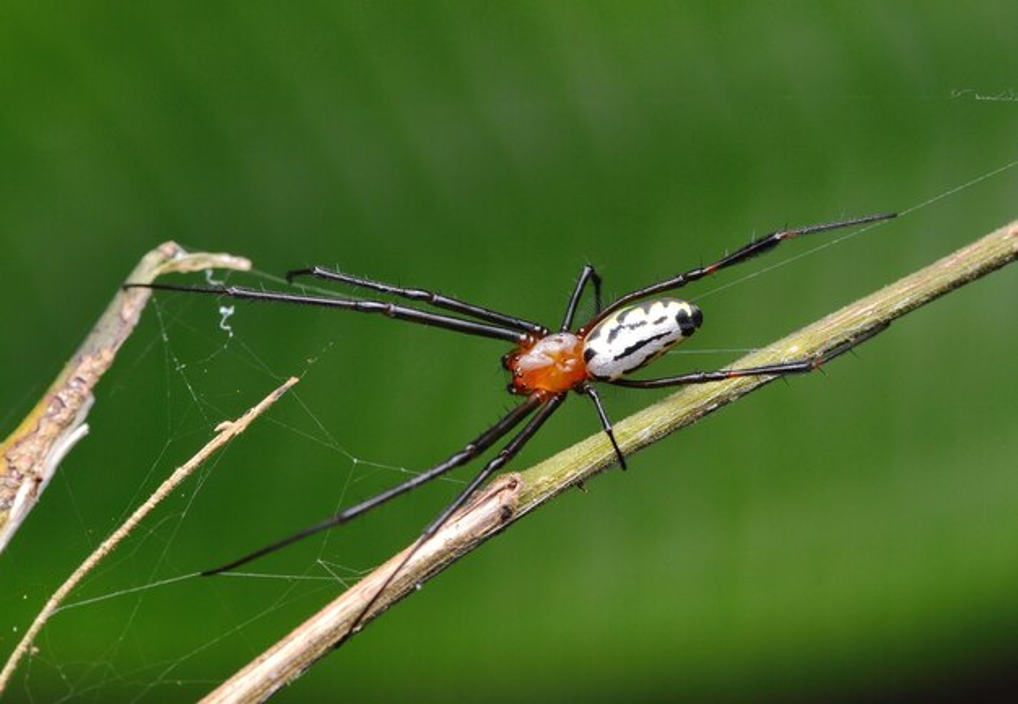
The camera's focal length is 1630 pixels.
- How long do you think the spider at (537,363) is?
A: 4.5 cm
B: 9.8 cm
- A: 4.5 cm
- Guess how far the spider at (537,363) is from the lens.
A: 9.6 cm
B: 32.9 cm
C: 5.2 cm
D: 17.8 cm
- A: 9.6 cm
